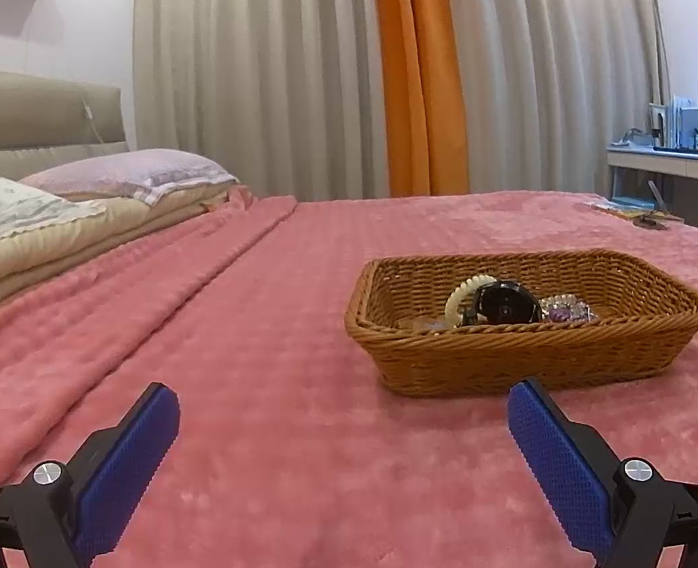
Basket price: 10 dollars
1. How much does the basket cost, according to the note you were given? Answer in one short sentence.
The basket costs 10 dollars.
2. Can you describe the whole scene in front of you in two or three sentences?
I'm looking across a bed with a pink cover, where a brown wicker basket holds a few small items, including a round black one. Folded bedding and a pillow are on the left near a padded headboard. Behind the bed are beige curtains with an orange strip, and a desk stands on the right.
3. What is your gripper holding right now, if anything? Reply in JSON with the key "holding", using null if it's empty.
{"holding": null}
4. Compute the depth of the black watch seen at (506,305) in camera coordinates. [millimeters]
313
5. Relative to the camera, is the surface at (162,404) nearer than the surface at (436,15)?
yes
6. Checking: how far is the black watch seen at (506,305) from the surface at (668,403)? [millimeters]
156
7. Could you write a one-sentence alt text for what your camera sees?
A brown wicker basket of small items sits on a pink bed in front of beige and orange curtains.
